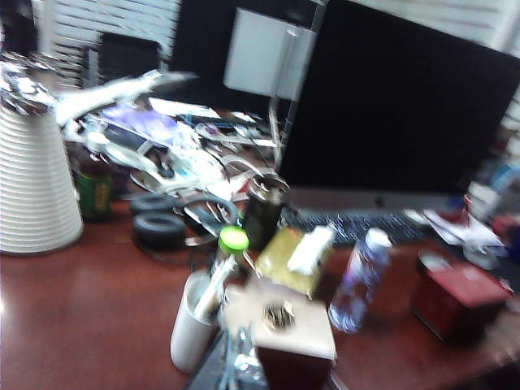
To tow the monitor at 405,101 closer to the centre of the photo, which side of it should the rope be tied to, right or left?
Left
To slide the monitor toward the centre of the photo, which side of it should I push, left or right?
Right
To hold on to the dark red box at 457,300 for as long as possible while panning, which way should the camera go, left or right?
Right
